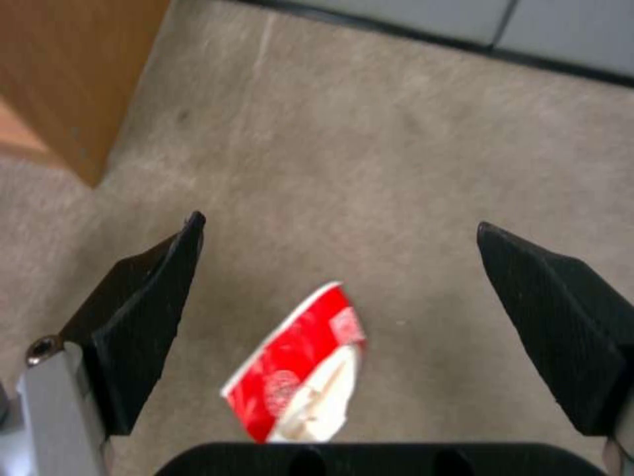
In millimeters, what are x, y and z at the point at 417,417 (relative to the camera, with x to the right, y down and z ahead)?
(104, 141, 329)

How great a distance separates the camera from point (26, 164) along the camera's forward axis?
44.4 centimetres

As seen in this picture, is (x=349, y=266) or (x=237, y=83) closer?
(x=349, y=266)

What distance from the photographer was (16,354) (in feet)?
1.22

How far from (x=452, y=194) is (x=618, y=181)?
21.7 centimetres

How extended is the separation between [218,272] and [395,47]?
1.175 feet

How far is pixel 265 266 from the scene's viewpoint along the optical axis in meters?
0.38

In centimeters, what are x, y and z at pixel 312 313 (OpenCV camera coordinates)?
(-0.5, 6.6, 36.5)

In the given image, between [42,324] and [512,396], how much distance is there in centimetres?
53.9

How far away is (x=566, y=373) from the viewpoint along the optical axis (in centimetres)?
8.1

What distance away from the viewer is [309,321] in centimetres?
36.1

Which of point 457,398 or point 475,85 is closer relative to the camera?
point 457,398

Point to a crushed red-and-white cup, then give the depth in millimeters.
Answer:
(300,366), 346 millimeters

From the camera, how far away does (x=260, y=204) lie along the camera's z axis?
0.41 meters

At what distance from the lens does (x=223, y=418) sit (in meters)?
0.33

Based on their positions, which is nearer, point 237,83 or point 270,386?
point 270,386

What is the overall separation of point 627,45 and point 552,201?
0.20 meters

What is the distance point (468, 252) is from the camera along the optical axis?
0.38m
